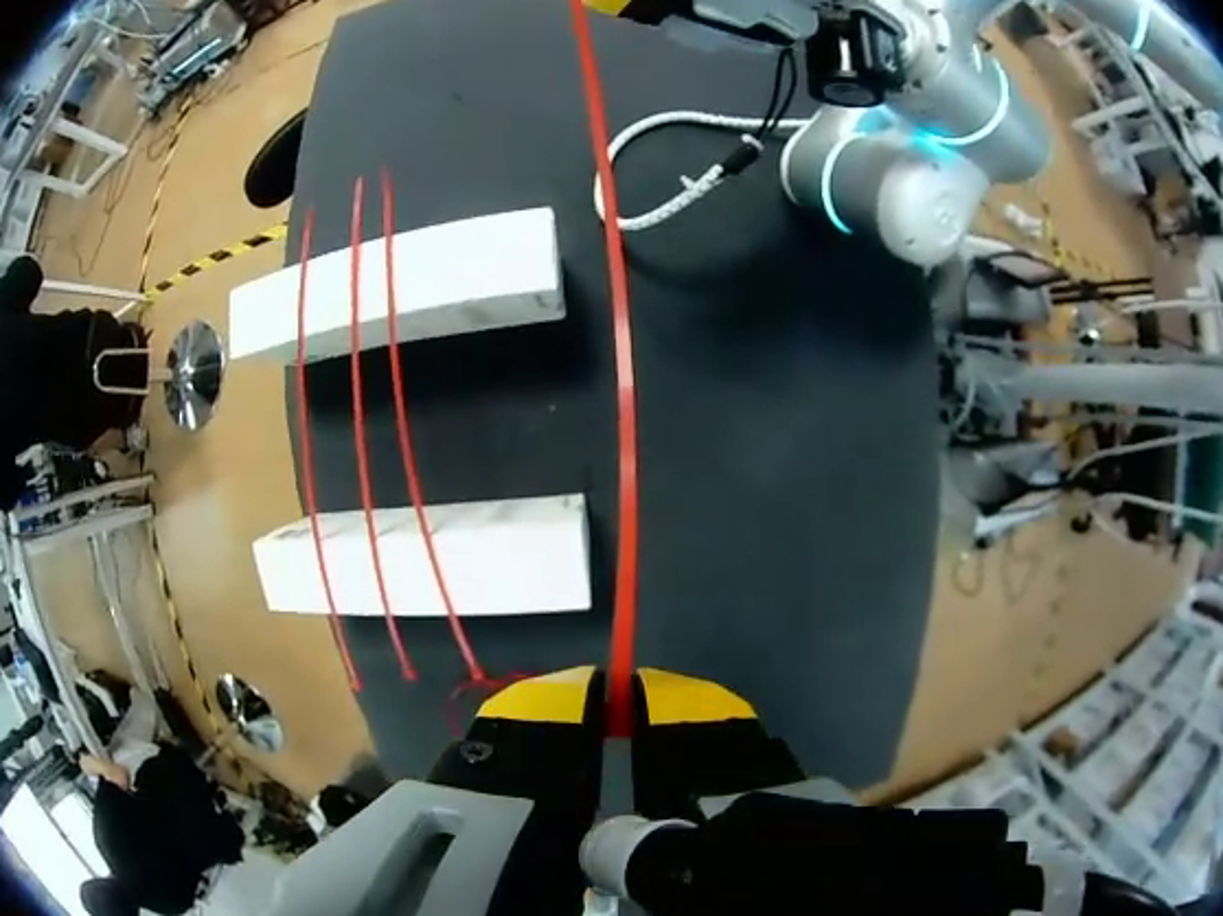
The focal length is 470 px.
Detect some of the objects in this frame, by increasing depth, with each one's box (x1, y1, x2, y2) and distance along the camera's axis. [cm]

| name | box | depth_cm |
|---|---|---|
| white rectangular block | [228, 208, 565, 362] | 27.8 |
| white rectangular block | [254, 495, 592, 616] | 30.4 |

